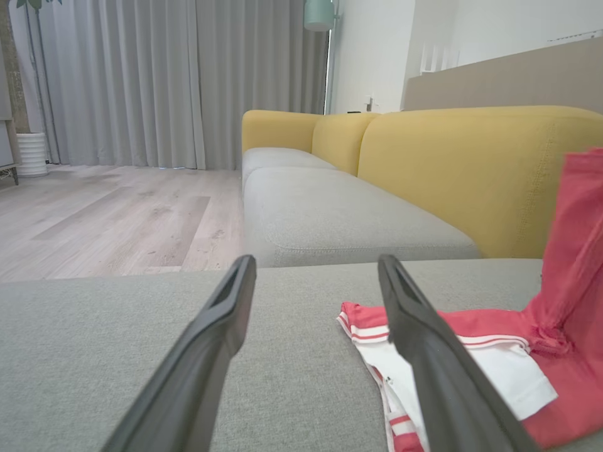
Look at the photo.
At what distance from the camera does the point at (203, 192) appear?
2.464 m
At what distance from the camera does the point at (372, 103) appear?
2.273 m
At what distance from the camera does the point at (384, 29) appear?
2.079 m
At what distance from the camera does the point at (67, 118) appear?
3.208 m
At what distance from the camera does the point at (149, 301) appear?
0.350 m
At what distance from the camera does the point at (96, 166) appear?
3.294 m
